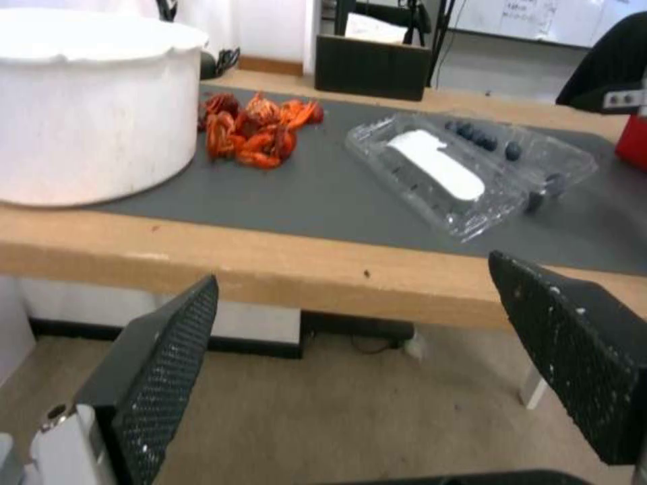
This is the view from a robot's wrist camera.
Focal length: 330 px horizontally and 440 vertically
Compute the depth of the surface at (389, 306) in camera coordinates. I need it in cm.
Its depth is about 23.6 cm.
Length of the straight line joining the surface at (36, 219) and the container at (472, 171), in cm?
It's about 38.2 cm.
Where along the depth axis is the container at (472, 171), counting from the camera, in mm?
331 mm or so.
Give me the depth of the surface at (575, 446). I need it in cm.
It's about 105.9 cm away.
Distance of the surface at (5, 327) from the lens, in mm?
I'd estimate 1035 mm.
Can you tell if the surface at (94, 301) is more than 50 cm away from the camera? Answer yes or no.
Yes
